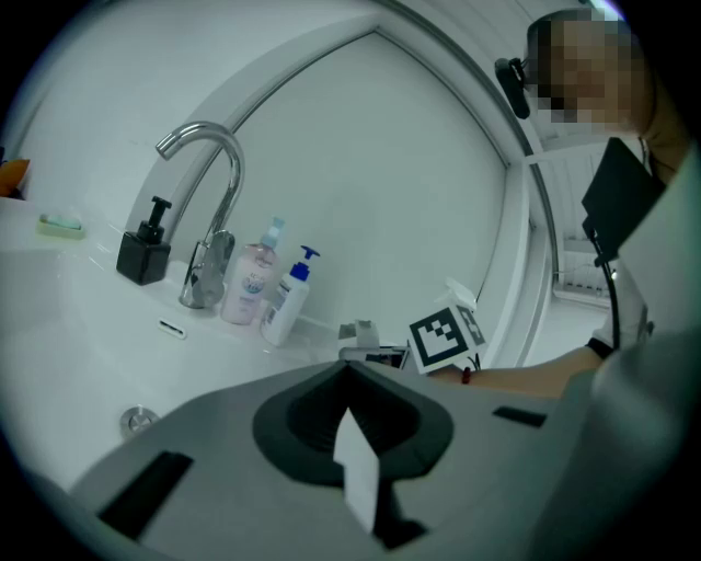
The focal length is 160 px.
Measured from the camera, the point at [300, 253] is 0.514 m away.
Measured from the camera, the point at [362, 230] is 0.579 m away.
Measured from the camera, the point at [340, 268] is 0.569 m away.
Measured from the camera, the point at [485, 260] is 0.929 m away.
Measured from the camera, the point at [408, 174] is 0.620 m away.
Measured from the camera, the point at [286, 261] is 0.501 m away.
